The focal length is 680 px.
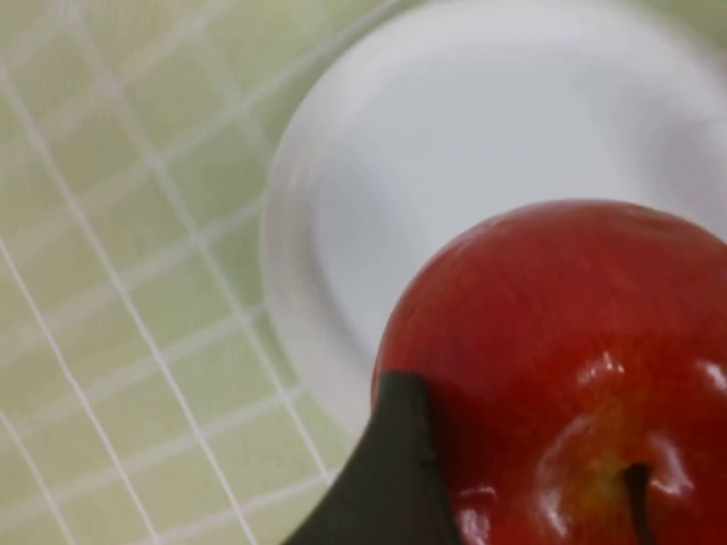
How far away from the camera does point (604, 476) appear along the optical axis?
0.344 feet

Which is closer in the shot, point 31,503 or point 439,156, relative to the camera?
point 439,156

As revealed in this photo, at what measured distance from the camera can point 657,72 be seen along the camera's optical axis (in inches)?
9.20

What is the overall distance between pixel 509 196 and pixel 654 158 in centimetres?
5.1

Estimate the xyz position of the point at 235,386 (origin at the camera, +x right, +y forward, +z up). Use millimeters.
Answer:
(-55, 309, -47)

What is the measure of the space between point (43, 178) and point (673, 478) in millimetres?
309

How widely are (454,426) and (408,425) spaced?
0.015 metres

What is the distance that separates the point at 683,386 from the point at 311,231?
7.55 inches

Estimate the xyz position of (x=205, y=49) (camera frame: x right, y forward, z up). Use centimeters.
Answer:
(-6.5, 29.2, 9.9)

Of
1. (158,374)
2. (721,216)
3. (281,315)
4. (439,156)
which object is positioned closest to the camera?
(721,216)

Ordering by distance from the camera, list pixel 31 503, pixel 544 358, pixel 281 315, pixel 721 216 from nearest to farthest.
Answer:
pixel 544 358 < pixel 721 216 < pixel 281 315 < pixel 31 503

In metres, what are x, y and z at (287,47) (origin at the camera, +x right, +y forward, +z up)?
(-0.029, 0.280, 0.096)

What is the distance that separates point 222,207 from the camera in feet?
0.982

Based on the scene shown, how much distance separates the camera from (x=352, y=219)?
27.8 cm

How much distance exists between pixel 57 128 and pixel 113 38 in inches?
2.01

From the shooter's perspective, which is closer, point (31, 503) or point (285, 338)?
point (285, 338)

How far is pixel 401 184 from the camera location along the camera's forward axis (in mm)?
270

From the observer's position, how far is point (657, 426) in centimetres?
10.3

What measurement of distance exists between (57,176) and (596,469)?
11.59 inches

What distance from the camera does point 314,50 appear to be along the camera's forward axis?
27.7 cm

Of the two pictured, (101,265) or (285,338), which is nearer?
(285,338)

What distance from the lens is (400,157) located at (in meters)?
0.269

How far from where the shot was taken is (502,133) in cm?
25.5
